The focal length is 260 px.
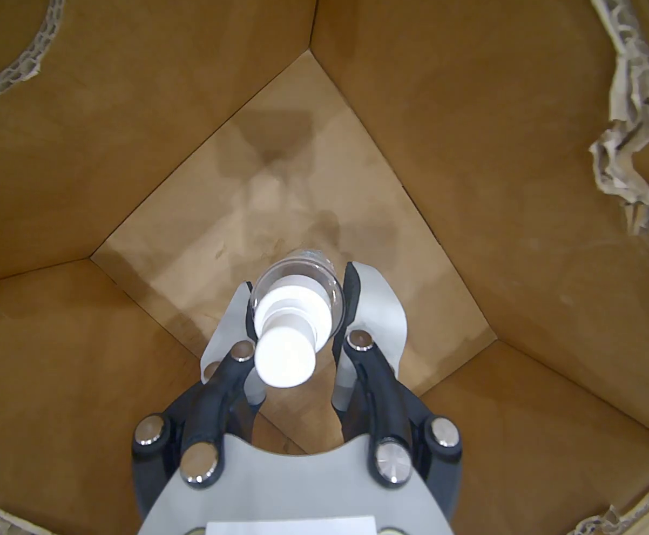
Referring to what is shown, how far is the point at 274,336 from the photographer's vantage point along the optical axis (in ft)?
0.222

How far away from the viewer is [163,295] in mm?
199

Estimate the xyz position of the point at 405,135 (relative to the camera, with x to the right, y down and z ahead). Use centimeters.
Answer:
(4.7, -7.7, 15.4)

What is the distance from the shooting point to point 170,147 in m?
0.150

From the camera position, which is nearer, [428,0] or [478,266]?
[428,0]

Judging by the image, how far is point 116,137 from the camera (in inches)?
4.20

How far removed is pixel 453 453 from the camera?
0.067 meters

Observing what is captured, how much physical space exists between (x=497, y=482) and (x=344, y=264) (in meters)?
0.183

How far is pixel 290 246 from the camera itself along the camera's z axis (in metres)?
0.202

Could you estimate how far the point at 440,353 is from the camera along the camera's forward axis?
0.806ft

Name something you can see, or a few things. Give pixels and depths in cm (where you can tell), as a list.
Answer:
- white cap (286, 338): 6.8 cm
- brown cardboard box (457, 122)

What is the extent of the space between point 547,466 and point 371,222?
20.0cm

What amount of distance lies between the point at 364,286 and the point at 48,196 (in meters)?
0.142

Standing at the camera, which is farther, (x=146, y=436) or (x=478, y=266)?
(x=478, y=266)

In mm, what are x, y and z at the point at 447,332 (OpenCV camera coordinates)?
(111, 60, 242)

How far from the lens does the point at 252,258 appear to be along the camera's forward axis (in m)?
0.200

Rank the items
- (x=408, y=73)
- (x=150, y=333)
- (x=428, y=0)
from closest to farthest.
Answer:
1. (x=428, y=0)
2. (x=408, y=73)
3. (x=150, y=333)

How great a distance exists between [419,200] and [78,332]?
0.790 feet
